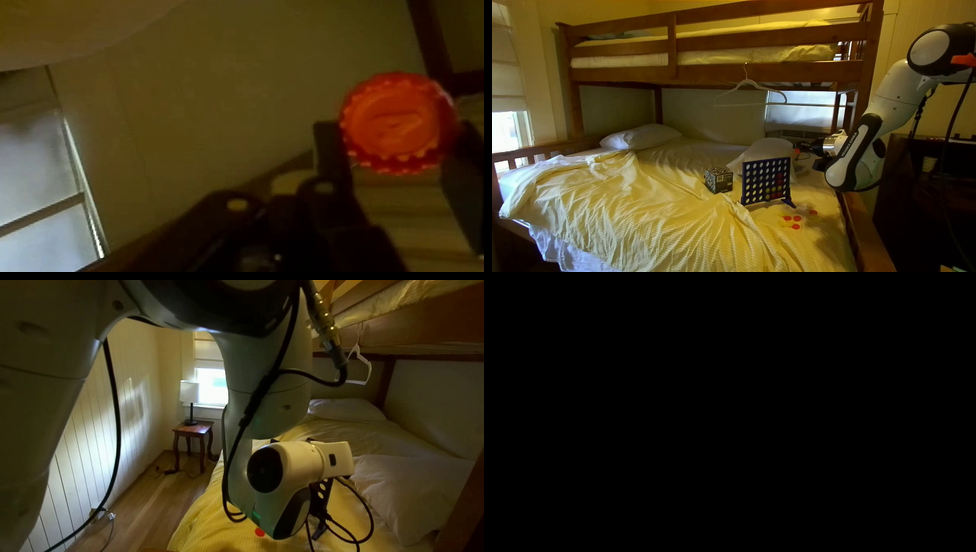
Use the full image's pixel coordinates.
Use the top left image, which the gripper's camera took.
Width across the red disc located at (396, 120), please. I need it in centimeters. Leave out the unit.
3.1
